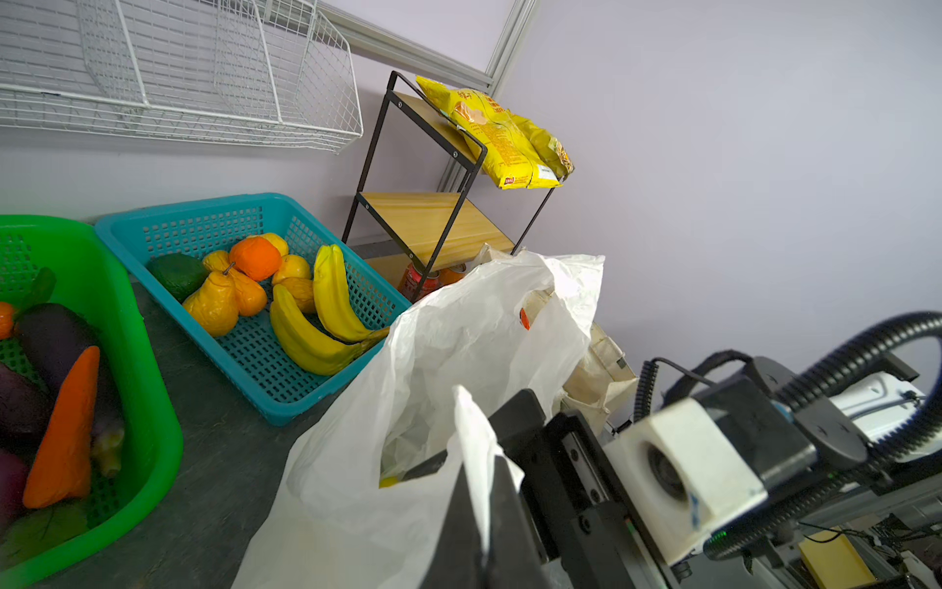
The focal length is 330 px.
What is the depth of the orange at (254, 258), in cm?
47.9
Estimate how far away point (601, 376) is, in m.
0.50
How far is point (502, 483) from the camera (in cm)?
8.0
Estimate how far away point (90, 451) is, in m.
0.31
